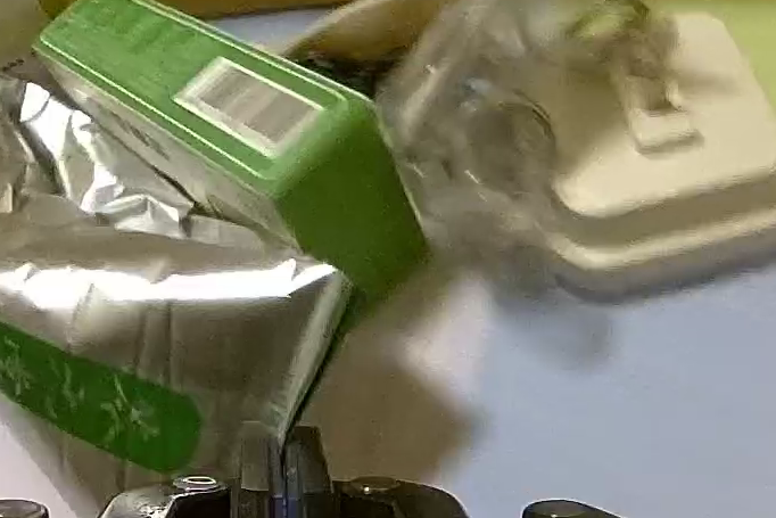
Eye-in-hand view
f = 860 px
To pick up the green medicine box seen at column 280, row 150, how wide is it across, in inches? Roughly 1.5 in.
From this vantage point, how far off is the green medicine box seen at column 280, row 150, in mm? Around 174 mm.
